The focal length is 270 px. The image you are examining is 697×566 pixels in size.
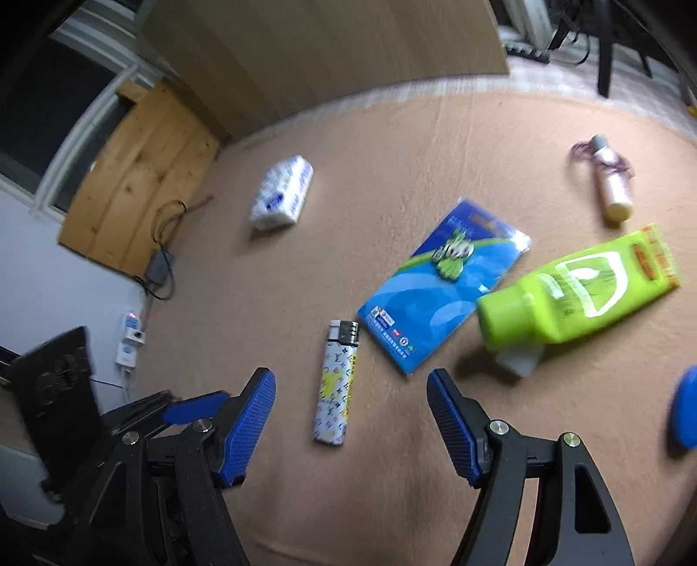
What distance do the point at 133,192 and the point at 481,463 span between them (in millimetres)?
667

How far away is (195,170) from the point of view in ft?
1.648

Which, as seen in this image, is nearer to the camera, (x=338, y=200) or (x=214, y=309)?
(x=338, y=200)

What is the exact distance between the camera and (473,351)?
13.8 centimetres

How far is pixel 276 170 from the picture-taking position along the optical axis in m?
0.264

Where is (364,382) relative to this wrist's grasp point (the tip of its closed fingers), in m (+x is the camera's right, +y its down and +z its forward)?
(0.008, 0.014, 0.038)

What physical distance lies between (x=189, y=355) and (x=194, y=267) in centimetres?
14.6

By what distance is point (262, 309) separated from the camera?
0.244 m

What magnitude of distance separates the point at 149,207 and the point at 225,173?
20.0 centimetres

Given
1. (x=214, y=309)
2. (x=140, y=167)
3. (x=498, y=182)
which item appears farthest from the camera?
(x=140, y=167)

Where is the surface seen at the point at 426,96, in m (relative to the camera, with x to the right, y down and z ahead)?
(0.085, -0.230, 0.226)

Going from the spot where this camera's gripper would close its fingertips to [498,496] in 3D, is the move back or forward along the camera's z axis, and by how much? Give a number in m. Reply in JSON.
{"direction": "back", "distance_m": 0.084}

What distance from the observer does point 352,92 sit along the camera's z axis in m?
0.296

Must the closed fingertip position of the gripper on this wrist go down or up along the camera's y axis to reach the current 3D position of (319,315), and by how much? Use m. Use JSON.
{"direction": "up", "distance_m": 0.027}

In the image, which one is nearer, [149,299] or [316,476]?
[316,476]

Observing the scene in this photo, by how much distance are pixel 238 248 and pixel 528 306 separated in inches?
12.00

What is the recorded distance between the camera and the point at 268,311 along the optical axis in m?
0.237

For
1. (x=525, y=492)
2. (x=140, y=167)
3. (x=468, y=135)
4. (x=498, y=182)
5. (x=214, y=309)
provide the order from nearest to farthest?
1. (x=525, y=492)
2. (x=498, y=182)
3. (x=468, y=135)
4. (x=214, y=309)
5. (x=140, y=167)

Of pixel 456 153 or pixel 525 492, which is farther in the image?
pixel 456 153

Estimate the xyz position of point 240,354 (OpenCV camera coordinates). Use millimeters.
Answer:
(-106, 50, 242)

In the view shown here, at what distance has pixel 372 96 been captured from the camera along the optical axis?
27.7 centimetres

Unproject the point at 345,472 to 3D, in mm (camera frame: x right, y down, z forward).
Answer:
(-3, 111, 153)

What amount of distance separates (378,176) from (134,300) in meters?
0.582

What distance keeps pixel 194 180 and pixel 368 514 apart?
679 millimetres

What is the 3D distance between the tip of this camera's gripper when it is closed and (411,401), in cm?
4.5

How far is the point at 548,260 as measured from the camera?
0.126 metres

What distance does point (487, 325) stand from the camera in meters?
0.110
